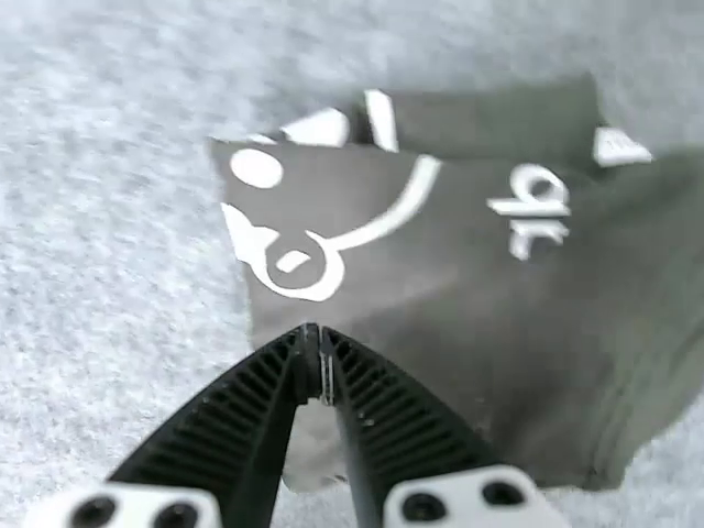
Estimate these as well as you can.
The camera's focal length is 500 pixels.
Let me know the depth of the point at (680,50). Roughly 164 mm.
Give the depth of the point at (263,419) relative to the camera. Roughly 95 mm.
Distance of the point at (262,89) from the lens? Roughly 168 mm.
I'd like the distance from the camera to the point at (349,117). Roughly 171 mm.
Find the distance between the point at (183,307) and the camera. Roughly 203 mm.
